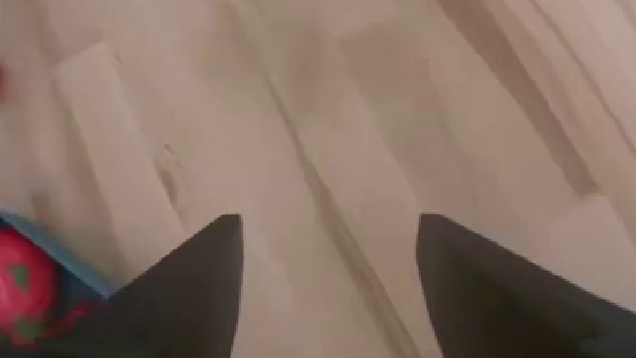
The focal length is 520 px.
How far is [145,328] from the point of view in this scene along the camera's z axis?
61 millimetres

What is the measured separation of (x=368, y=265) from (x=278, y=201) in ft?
0.216

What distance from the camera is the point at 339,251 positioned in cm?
31.5

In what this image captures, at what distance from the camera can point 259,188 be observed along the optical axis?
32.5cm

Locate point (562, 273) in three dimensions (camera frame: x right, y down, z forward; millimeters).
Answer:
(134, 51, 297)

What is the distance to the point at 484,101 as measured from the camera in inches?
12.24

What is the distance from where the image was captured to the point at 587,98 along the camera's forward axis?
0.996 feet

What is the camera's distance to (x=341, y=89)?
32.4 cm

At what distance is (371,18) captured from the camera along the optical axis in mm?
325

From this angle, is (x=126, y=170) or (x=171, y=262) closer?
(x=171, y=262)

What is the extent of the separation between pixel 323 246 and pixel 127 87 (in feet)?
0.557

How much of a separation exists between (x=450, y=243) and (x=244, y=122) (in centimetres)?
25.2

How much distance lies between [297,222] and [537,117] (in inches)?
6.01

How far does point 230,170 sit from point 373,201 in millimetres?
91

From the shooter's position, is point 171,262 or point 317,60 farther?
point 317,60

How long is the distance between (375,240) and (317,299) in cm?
4.9

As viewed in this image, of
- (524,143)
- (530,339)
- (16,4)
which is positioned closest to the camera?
(530,339)

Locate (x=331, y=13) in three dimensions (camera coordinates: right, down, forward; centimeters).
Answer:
(0.9, -10.6, 32.9)

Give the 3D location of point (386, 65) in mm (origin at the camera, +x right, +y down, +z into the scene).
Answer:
(42, -71, 321)

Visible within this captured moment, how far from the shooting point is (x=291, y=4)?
0.333m

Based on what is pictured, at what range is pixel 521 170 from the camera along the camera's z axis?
0.305 metres

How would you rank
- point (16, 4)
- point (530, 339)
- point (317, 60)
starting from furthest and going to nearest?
point (16, 4), point (317, 60), point (530, 339)

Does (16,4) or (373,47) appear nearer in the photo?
(373,47)
